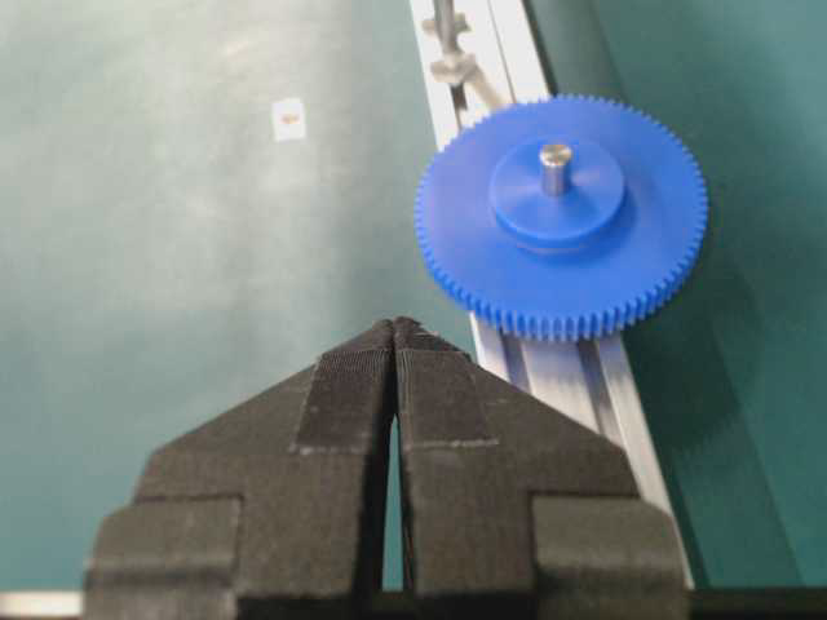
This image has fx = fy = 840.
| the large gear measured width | 11.6 centimetres. |
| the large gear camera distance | 33.0 centimetres. |
